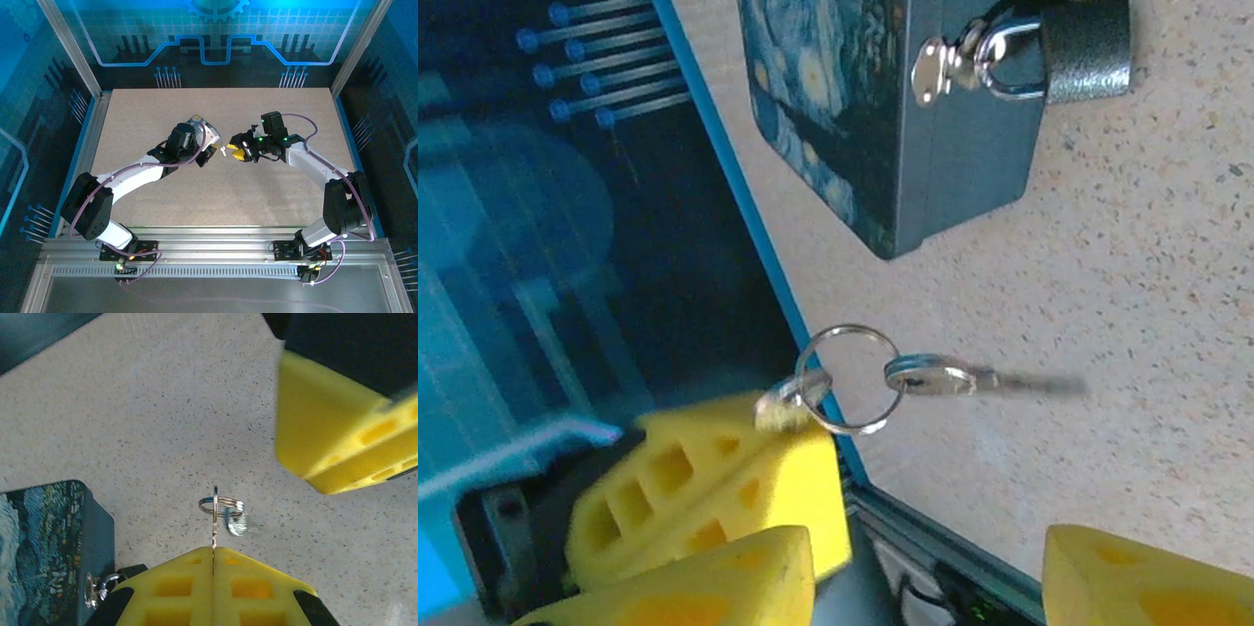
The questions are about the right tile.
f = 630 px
How far are the fingers' ends from the silver hasp at pixel 957,69? Reply in plain English.
About 16.7 centimeters from the silver hasp at pixel 957,69.

Could you tell me the side and height adjustment to line the gripper up with the tiny dark grey metal padlock at pixel 1086,53? Reply in plain English.
5.2 centimeters to the right and 6.1 centimeters up should do it.

how much to move the arm left or right and up or down so it lines up with the dark blue swirl-patterned rectangular box at pixel 886,91
Reply in plain English.
I'd say 1.3 centimeters to the left and 4.8 centimeters up.

how far till the fingertips are even with the dark blue swirl-patterned rectangular box at pixel 886,91
Reply in plain English.
15.4 centimeters forward.

If we only count the gripper's forward direction, how far is the tiny dark grey metal padlock at pixel 1086,53 from the fingertips? Reply in plain English.
Approx. 15.4 centimeters.

